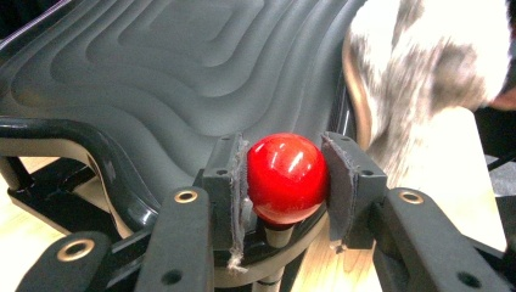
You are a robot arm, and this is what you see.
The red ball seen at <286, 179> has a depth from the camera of 90 millimetres.
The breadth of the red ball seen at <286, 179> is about 28 millimetres.
